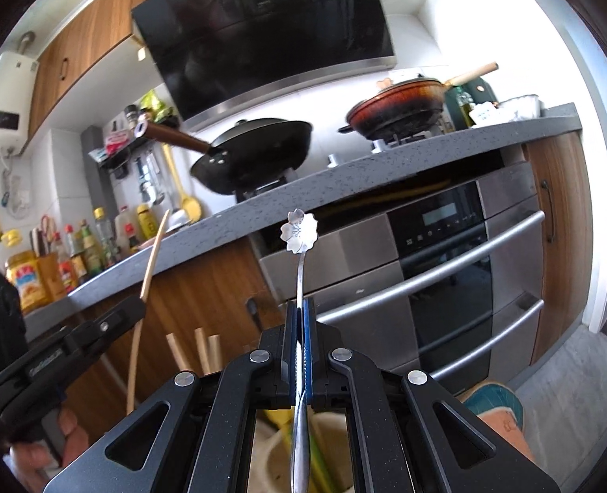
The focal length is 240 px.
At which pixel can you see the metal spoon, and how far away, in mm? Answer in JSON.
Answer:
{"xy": [299, 240], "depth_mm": 155}

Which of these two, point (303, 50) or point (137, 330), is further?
point (303, 50)

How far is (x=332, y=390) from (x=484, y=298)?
1.548 ft

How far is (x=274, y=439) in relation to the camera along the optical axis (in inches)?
5.25

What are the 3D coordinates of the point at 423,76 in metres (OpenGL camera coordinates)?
(0.523, 0.743, -0.771)

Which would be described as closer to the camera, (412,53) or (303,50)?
(303,50)

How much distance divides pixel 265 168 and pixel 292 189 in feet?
0.909

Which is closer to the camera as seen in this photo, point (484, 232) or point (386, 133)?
point (484, 232)

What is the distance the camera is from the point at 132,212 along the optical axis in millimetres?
825

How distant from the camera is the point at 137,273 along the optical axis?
327 millimetres

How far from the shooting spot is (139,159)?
0.795 m

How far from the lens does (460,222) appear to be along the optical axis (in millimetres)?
349

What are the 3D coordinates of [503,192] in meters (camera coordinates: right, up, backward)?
(0.382, 0.103, -0.338)

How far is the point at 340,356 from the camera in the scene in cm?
7.8

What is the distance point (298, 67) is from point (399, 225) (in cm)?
75.1

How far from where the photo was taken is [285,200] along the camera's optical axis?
311 mm

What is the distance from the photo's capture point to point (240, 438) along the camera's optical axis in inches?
1.76

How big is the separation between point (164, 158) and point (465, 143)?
3.223 ft
